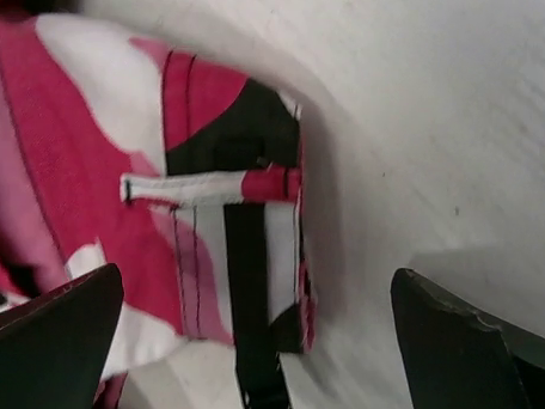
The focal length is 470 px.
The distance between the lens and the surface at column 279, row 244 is 14.8 cm.
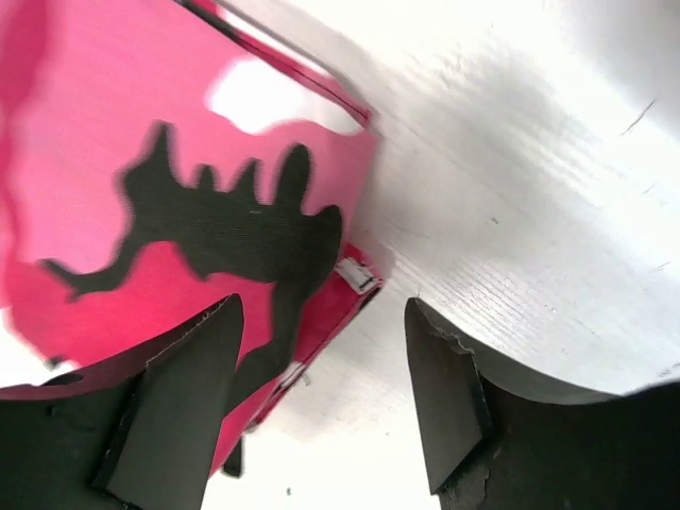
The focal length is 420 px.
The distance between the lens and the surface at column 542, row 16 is 14.9 cm.
